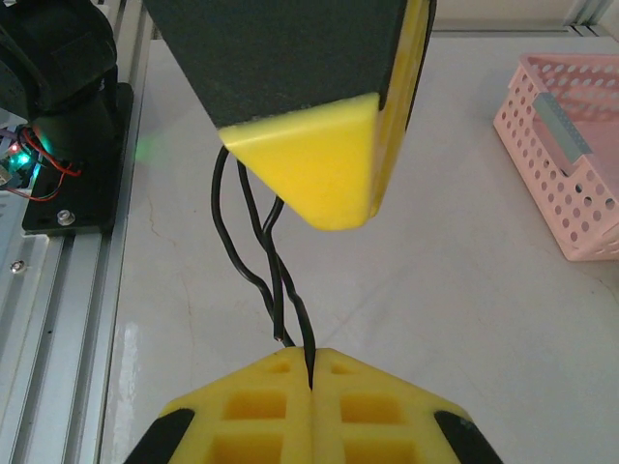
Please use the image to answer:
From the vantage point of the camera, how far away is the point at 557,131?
0.325 metres

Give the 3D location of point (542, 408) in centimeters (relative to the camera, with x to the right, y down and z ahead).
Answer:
(16.7, 12.6, 26.9)

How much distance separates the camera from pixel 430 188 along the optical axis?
1.254 ft

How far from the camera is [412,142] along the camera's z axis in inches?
16.46

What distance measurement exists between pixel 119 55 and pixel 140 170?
203 mm

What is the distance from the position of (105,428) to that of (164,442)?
0.233 metres

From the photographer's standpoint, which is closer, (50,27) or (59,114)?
(50,27)

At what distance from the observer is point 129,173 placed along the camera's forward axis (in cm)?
36.2

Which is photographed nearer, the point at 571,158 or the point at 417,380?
the point at 417,380

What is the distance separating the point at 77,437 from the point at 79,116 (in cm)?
23.9

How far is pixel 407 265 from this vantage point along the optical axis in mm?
328

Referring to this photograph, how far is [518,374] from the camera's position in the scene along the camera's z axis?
0.921 feet

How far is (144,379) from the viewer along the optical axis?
259mm

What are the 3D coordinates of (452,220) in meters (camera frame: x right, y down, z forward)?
(0.137, -0.011, 0.360)

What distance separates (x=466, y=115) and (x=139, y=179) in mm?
374

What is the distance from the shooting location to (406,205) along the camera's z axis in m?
0.366

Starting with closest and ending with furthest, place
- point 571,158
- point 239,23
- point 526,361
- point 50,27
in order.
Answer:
1. point 239,23
2. point 50,27
3. point 526,361
4. point 571,158
